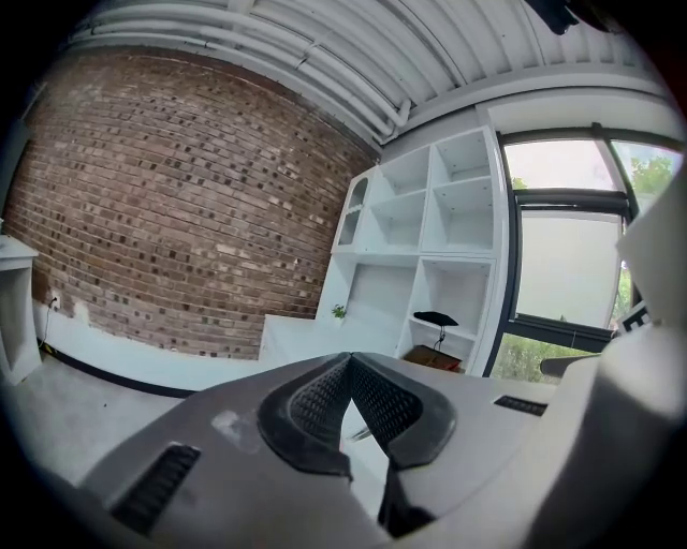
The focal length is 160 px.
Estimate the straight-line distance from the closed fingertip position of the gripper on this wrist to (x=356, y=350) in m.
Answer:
0.739

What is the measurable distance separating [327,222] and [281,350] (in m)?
0.984

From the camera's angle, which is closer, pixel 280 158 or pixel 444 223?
pixel 444 223

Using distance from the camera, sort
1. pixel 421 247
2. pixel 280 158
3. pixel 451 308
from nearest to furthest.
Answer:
pixel 421 247
pixel 451 308
pixel 280 158

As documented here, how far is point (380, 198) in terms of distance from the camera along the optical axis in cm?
100.3

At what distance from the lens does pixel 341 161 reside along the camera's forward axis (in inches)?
49.43

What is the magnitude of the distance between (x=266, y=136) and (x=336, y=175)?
62.1 cm

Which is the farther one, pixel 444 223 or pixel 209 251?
pixel 209 251

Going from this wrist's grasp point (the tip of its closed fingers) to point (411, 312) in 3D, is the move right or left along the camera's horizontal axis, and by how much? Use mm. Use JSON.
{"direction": "right", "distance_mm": 241}

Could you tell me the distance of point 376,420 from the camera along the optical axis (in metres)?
0.074

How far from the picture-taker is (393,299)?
1013 millimetres

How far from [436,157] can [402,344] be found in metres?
0.908

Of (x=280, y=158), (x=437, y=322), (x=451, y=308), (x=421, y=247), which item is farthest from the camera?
(x=280, y=158)

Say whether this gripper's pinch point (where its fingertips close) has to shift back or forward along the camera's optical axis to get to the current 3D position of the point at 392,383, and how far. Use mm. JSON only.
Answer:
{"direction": "back", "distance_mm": 41}

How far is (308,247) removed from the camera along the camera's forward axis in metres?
1.185

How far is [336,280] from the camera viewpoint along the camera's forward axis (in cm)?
119.4

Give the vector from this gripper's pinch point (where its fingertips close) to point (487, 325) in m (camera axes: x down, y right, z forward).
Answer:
(0.096, 0.402, 0.264)

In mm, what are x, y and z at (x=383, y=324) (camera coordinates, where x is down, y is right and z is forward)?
(331, 242, 1032)

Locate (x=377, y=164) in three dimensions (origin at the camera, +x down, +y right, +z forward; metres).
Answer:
(-1.162, 0.320, 1.508)

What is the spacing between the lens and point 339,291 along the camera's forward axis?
122.2 cm

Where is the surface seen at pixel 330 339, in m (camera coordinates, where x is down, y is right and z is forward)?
(0.352, -0.091, 0.840)

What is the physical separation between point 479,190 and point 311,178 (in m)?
1.088

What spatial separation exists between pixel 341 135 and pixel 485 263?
155.6 centimetres

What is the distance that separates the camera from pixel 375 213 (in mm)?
984

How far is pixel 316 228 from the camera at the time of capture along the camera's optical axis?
120.3 cm

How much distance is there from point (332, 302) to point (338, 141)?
140.8 cm

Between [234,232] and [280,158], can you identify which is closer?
[234,232]
